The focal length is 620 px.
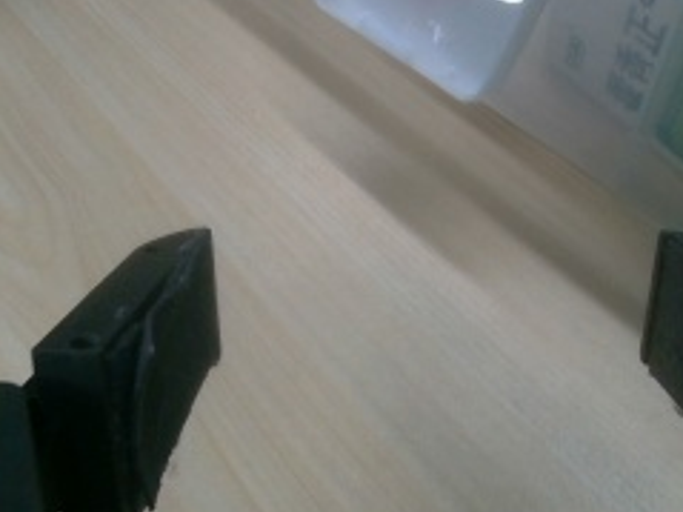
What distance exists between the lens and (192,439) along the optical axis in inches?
7.17

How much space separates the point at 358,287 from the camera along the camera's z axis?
19.7 centimetres

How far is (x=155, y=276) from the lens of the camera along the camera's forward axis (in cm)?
8.3

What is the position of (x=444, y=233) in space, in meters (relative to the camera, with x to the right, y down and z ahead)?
(0.034, -0.008, 0.202)

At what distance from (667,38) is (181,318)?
0.15 meters

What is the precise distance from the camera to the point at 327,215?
0.21 metres

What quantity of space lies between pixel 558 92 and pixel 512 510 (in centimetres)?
12.9

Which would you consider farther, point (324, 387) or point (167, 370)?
point (324, 387)

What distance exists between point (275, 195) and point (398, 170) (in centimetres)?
4.4

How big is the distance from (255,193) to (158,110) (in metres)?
0.06

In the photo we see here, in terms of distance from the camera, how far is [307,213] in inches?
8.41

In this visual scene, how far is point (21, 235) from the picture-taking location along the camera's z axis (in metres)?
0.23

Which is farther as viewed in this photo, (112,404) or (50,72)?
(50,72)

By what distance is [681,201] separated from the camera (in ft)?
0.63

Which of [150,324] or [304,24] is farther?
[304,24]

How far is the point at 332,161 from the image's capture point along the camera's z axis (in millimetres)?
222

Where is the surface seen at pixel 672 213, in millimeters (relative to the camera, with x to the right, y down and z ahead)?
(106, -14, 192)

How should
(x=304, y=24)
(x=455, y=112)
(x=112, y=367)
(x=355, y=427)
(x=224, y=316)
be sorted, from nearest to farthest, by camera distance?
(x=112, y=367) < (x=355, y=427) < (x=224, y=316) < (x=455, y=112) < (x=304, y=24)

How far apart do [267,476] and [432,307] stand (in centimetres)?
6.8

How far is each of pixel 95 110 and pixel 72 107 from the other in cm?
1.1

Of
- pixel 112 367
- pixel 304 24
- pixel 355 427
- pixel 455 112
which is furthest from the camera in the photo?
pixel 304 24

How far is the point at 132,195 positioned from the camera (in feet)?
0.75

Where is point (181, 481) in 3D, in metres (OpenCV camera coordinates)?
(-0.044, 0.062, 0.177)
